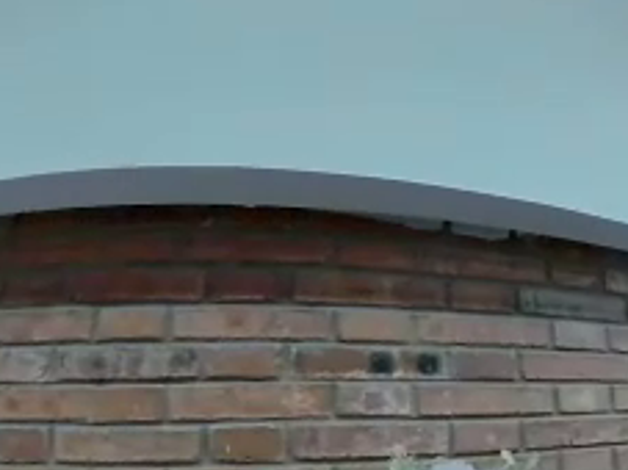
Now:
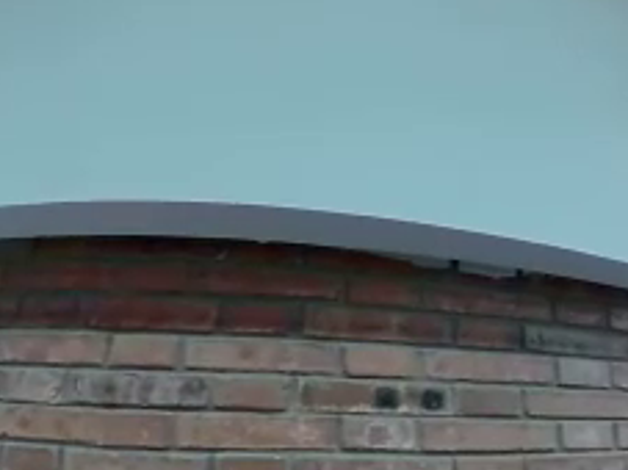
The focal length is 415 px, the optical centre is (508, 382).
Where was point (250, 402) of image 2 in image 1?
[242, 371]
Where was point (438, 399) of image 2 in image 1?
[433, 363]
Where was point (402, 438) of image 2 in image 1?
[398, 403]
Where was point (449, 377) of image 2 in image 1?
[444, 341]
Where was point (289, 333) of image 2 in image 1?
[279, 299]
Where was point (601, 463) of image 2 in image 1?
[598, 425]
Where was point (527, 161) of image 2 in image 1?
[520, 120]
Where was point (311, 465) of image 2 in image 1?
[306, 433]
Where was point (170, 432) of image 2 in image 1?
[161, 405]
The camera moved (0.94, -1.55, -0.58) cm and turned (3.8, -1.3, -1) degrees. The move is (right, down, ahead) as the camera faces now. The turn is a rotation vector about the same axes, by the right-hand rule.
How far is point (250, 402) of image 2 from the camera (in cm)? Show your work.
Same point in image 1: (242, 371)
Lens distortion: too large to triangulate
Depth by eye: about 54.1 cm
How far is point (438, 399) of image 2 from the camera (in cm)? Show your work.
Same point in image 1: (433, 363)
Lens distortion: small
Without the rotation = (433, 363) rotated by (-3.8, 1.3, 1) degrees = (443, 389)
Parallax in y = 389 - 399 = -10 px
Pixels from centre = 389 - 382 = 7 px
Depth = (focal length * move down - pixels from centre * move ahead) / parallax = (415 * (-1.55) - 7 * (-0.58)) / (-10) = (-643.25 - (-4.06)) / (-10) = -639.19 / (-10) = 63.9 cm
